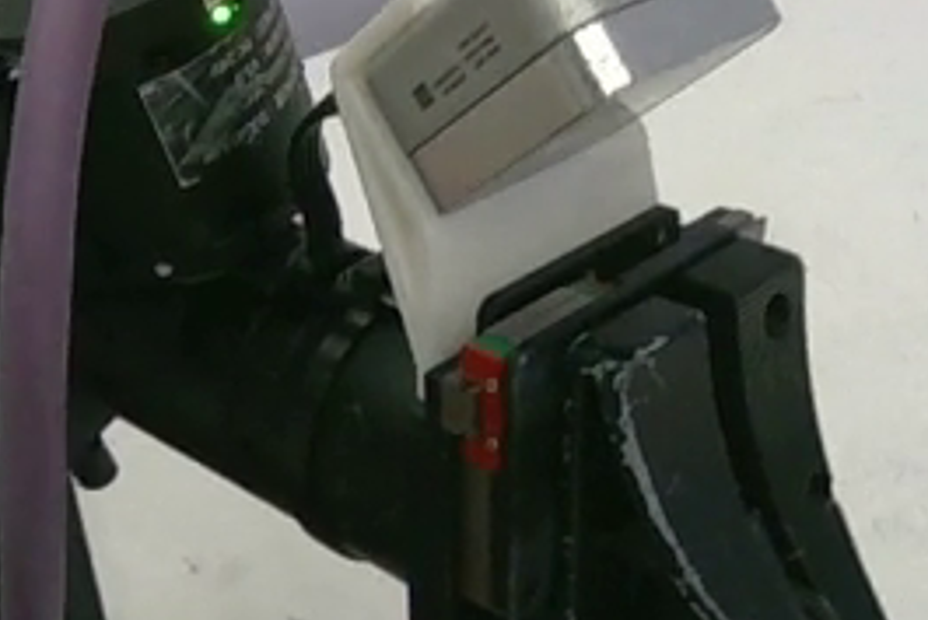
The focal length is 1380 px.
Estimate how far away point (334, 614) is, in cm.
48.1
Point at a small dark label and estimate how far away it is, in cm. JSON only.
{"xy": [211, 106], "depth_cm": 21.9}
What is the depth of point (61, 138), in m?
0.166
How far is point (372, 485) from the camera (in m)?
0.238
